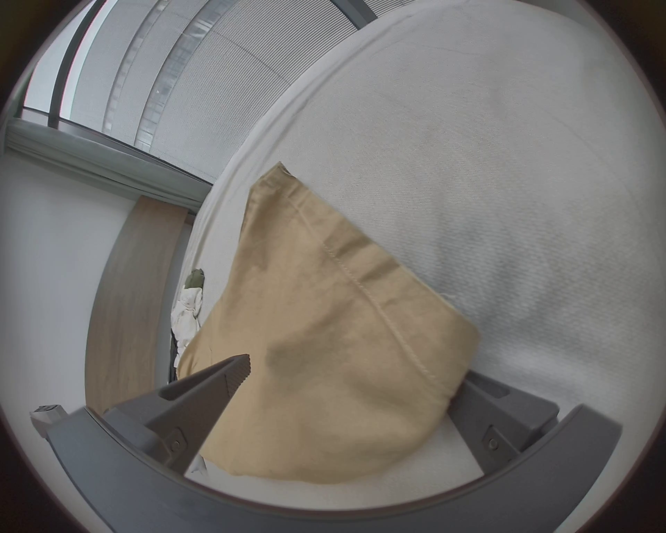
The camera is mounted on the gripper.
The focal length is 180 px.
**Question:** Who's closer to the camera, pixel 457,130 or pixel 238,220?
**Answer:** Pixel 457,130, it seems.

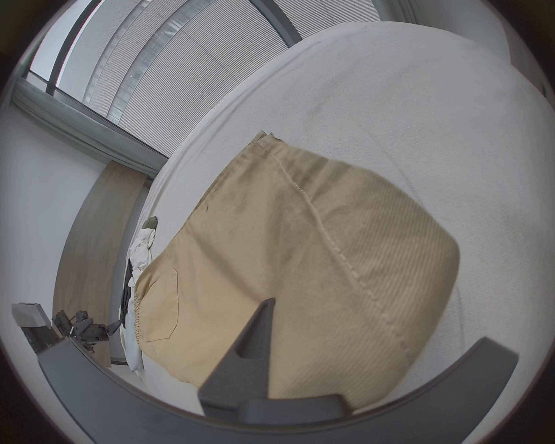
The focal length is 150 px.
**Question:** Who's closer to the camera, pixel 268,134 or pixel 386,166?
**Answer:** Pixel 386,166, it seems.

